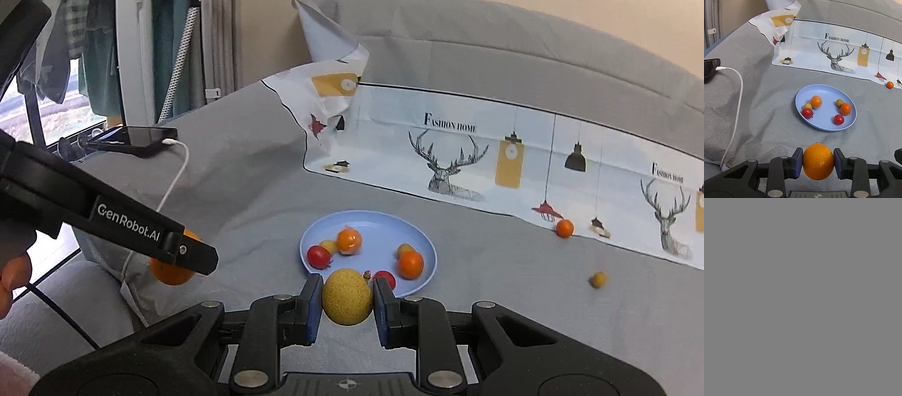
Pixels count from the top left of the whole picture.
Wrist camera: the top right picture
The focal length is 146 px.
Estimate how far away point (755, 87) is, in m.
0.41
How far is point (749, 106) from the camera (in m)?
0.38
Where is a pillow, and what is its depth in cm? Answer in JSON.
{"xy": [705, 106], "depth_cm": 20.1}
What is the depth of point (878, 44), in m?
0.68
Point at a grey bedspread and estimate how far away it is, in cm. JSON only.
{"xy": [872, 122], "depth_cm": 47.4}
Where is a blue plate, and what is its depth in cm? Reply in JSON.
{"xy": [821, 91], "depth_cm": 51.1}
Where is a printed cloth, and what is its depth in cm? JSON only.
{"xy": [843, 51], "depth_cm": 70.0}
